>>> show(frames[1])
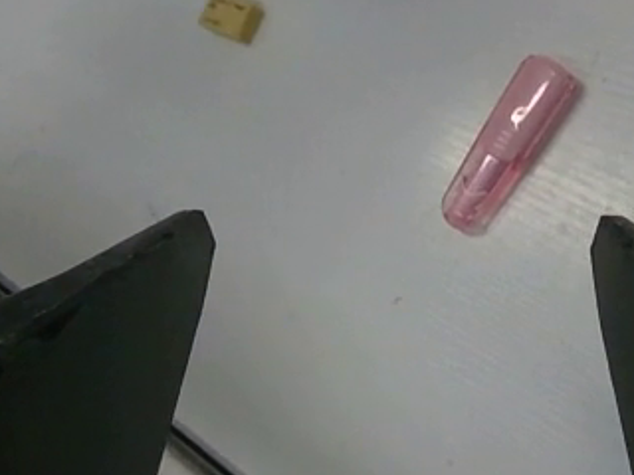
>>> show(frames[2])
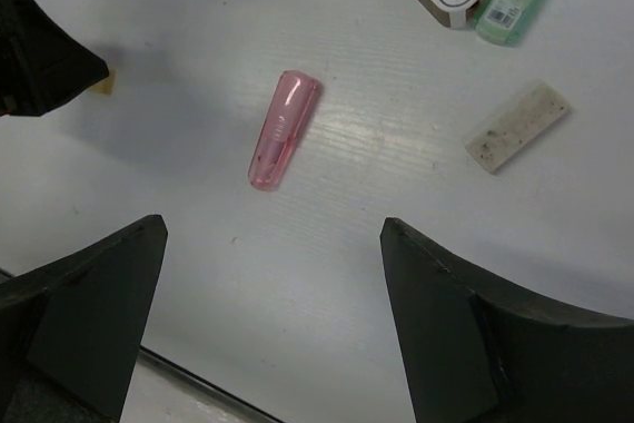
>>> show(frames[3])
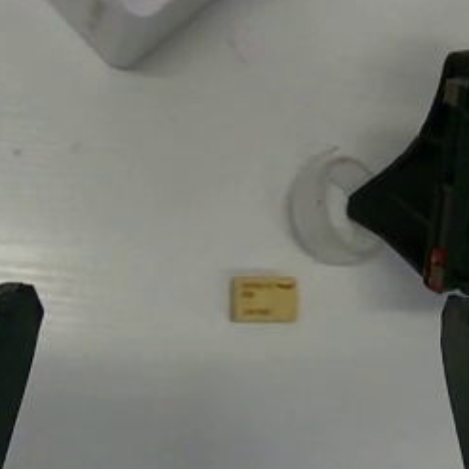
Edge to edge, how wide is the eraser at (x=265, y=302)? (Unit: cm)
2.3 cm.
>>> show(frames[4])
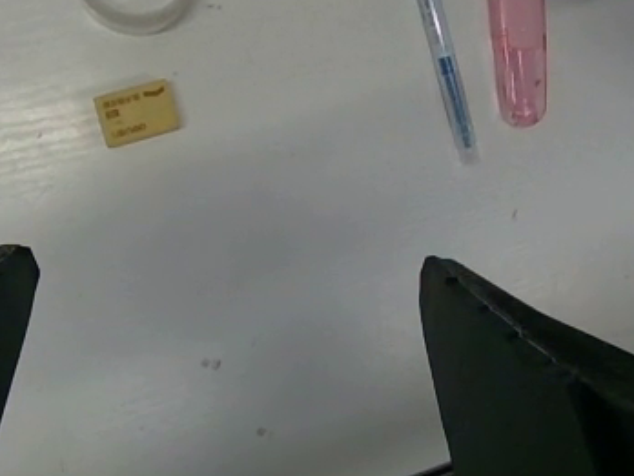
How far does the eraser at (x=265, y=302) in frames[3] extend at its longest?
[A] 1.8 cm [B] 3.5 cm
[B]
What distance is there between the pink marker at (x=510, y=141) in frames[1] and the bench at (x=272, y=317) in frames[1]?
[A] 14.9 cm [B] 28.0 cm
[A]
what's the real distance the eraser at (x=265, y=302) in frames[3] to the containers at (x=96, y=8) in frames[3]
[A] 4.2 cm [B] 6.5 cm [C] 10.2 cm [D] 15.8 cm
[D]
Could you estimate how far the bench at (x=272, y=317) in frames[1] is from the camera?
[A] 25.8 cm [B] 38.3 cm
[B]
